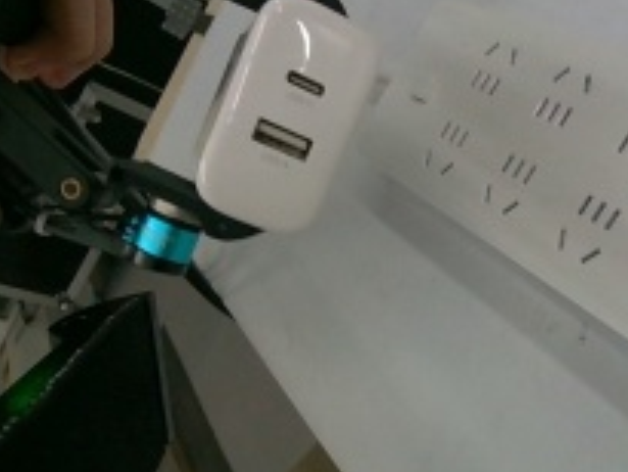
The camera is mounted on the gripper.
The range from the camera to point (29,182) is 17.4 centimetres.
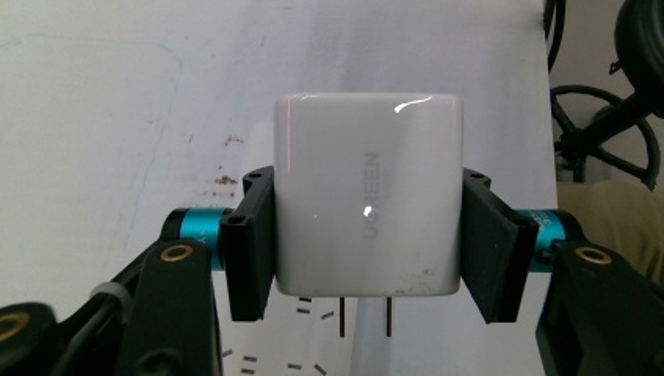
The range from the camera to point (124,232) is 24.3 centimetres.
